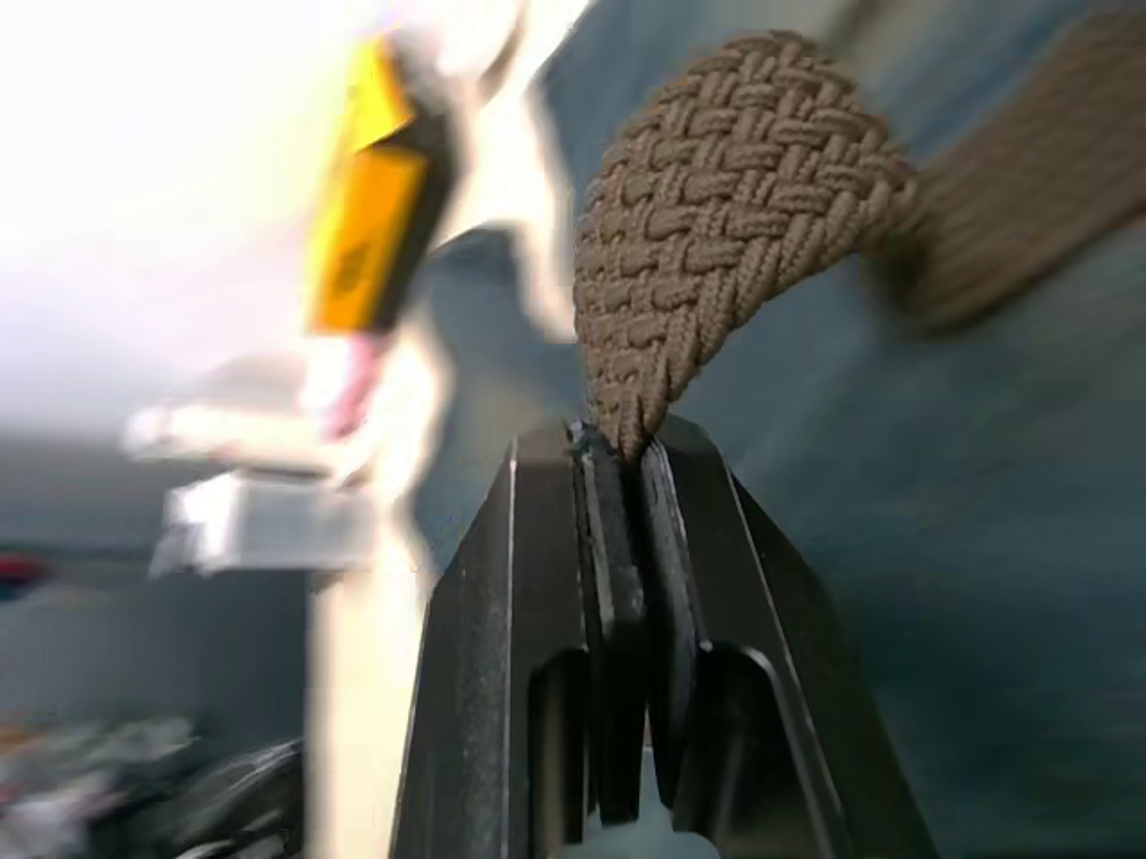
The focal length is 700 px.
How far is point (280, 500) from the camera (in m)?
0.592
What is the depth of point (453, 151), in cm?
54.9
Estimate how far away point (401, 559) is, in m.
0.602
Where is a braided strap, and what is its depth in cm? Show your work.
Location: (758, 174)
Edge pixels: (579, 330), (859, 98)
Size in pixels = √((859 − 579)² + (330 − 98)²) = 364 px
True size ≈ 4.5 cm
Depth = focal length × true size ÷ size in pixels = 700 × 4.5 ÷ 364 = 8.7 cm
